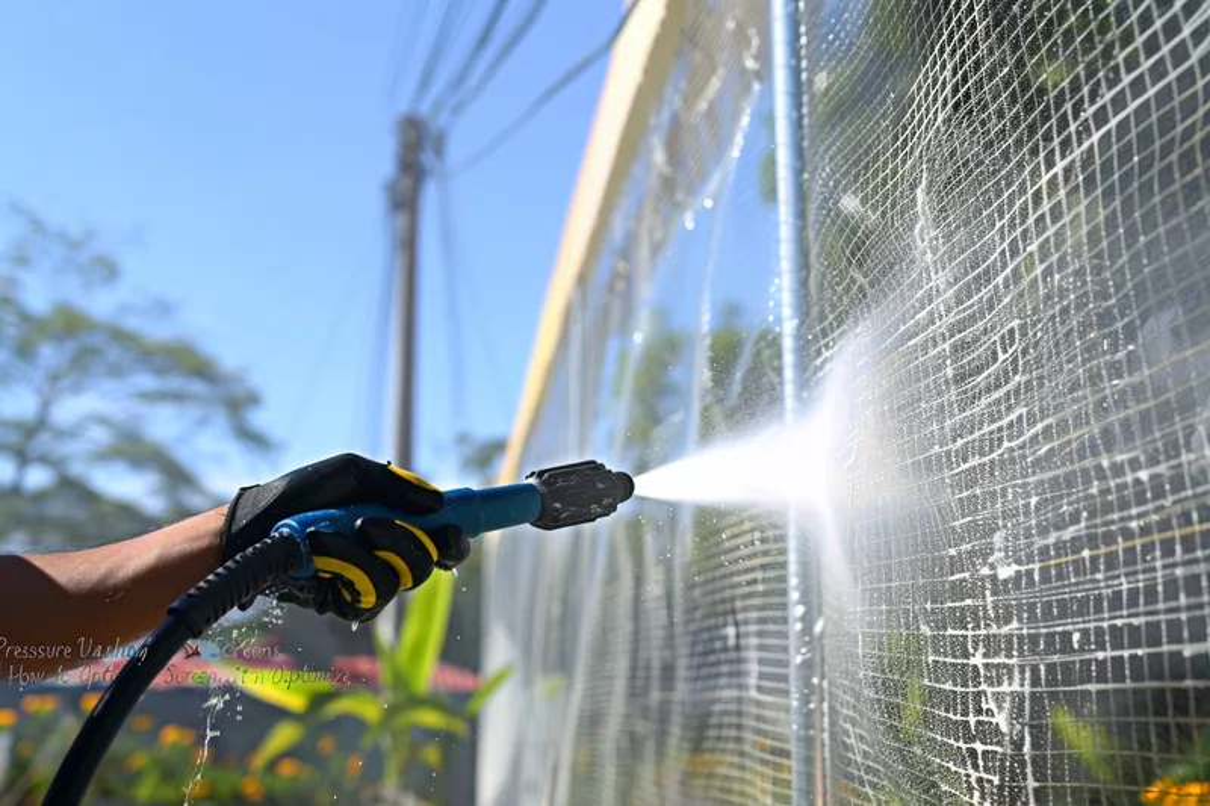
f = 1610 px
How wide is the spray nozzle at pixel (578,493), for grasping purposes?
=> 35 mm or so.
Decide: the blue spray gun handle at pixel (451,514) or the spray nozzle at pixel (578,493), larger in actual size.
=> The blue spray gun handle, at its longest.
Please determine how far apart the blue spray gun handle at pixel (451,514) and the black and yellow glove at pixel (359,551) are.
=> roughly 77 mm
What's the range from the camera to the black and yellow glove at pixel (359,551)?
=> Estimated at 828 mm.
